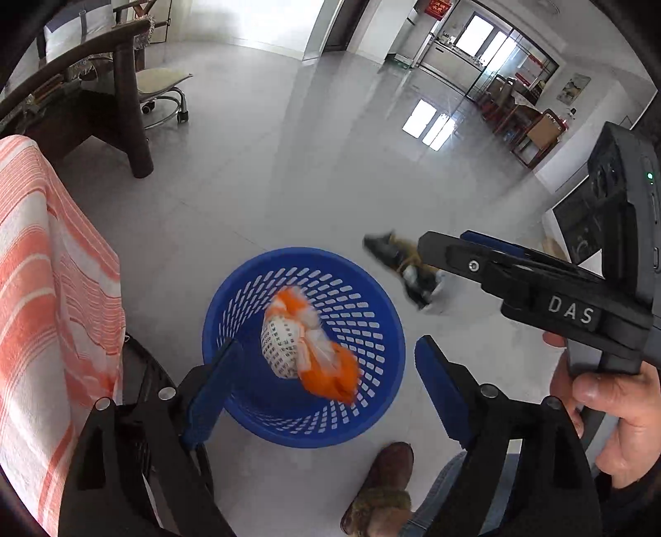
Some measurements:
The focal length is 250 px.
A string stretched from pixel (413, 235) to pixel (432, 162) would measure 65.1 centimeters.
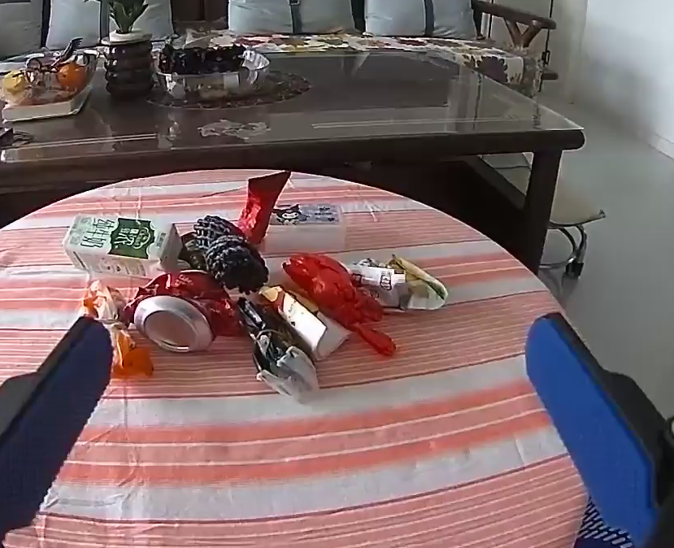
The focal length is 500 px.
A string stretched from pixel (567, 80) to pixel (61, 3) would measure 292.2 centimeters.
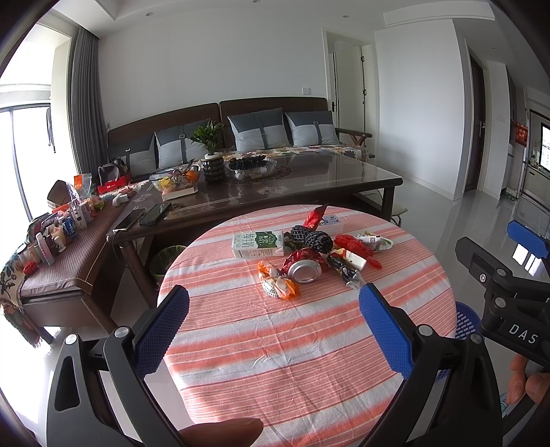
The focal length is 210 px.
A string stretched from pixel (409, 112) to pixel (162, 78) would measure 300.8 centimeters.
